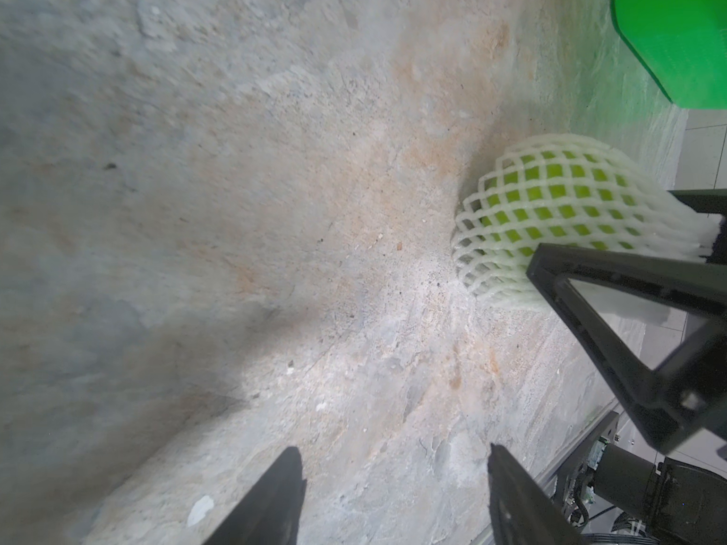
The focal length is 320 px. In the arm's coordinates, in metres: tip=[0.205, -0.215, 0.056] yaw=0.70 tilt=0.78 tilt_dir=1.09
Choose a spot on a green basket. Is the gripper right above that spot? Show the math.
Green basket: pixel (711, 34)
Spot straight below the gripper: (326, 396)
Offset right in the picture ≈ 0.273 m
Offset up in the picture ≈ 0.180 m
Picture right, in the arm's axes = (cos(yaw), sin(yaw)) = (cos(0.70), sin(0.70)) = (0.765, 0.644)
Picture up, in the arm's axes = (-sin(yaw), cos(yaw)) = (-0.644, 0.765)
Move = offset right * picture right + offset up * picture up = 0.273 * (0.765, 0.644) + 0.180 * (-0.644, 0.765) = (0.093, 0.314) m
Goal = tip + move = (0.205, -0.215) + (0.093, 0.314) = (0.298, 0.099) m
Distance to move = sqrt(0.093^2 + 0.314^2) = 0.327 m
Lined up (within 0.02 m)? 0.327 >= 0.02, so no
